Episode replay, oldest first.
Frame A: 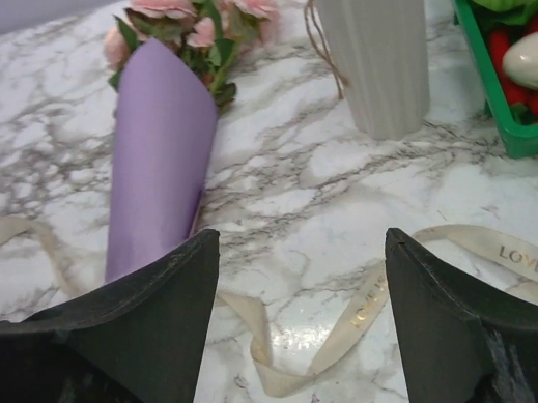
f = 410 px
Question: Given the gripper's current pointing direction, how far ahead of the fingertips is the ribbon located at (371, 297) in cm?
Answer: 7.2cm

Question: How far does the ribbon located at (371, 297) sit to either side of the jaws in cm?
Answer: right 5.4cm

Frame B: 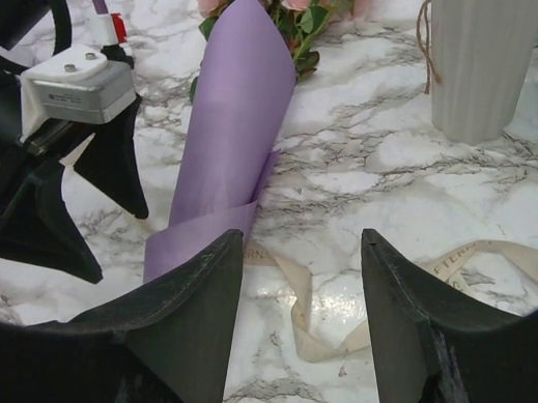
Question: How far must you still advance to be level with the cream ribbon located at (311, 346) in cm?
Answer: 4.4cm

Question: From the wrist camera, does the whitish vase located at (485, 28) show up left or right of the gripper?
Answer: right

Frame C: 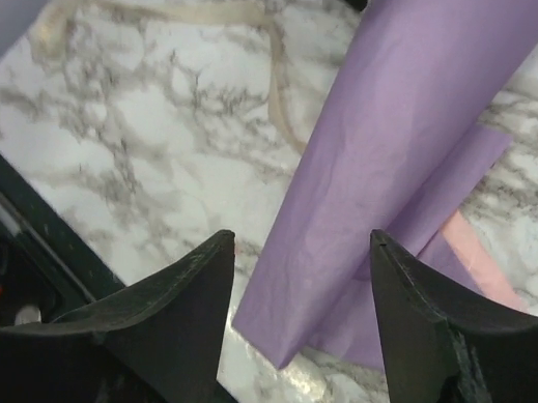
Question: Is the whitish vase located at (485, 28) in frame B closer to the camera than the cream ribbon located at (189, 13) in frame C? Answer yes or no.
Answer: yes

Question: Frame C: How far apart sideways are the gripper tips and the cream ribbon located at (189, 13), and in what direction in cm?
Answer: left 14.4cm

